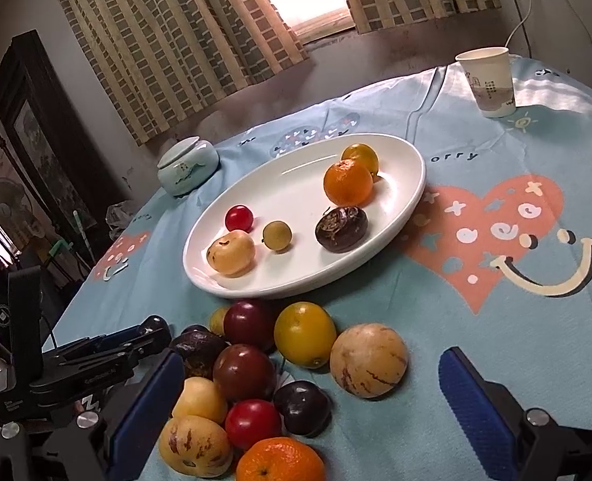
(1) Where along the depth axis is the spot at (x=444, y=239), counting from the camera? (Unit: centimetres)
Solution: 21.9
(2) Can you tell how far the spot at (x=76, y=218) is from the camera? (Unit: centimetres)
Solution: 148.7
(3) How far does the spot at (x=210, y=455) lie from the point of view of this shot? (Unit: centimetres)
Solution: 14.0
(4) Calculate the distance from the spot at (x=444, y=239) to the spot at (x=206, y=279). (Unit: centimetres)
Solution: 20.2
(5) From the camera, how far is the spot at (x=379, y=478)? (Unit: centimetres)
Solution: 11.8
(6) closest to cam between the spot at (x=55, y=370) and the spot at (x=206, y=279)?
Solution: spot at (x=55, y=370)
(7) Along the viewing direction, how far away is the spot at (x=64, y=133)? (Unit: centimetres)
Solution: 128.7
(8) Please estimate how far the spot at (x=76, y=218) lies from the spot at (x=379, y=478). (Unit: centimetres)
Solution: 189.0
